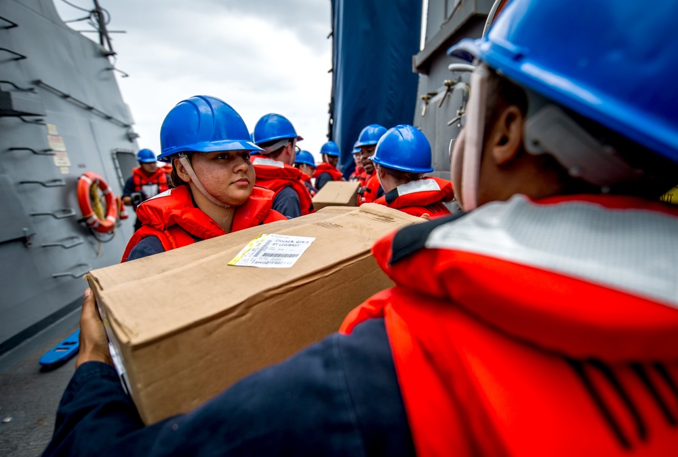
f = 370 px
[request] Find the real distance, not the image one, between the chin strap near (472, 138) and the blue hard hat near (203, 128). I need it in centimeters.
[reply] In the real scene, the chin strap near (472, 138) and the blue hard hat near (203, 128) are separated by 82.0 centimeters, point to point.
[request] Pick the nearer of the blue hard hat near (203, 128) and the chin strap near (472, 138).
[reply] Comparing the blue hard hat near (203, 128) and the chin strap near (472, 138), the smaller distance from the camera belongs to the chin strap.
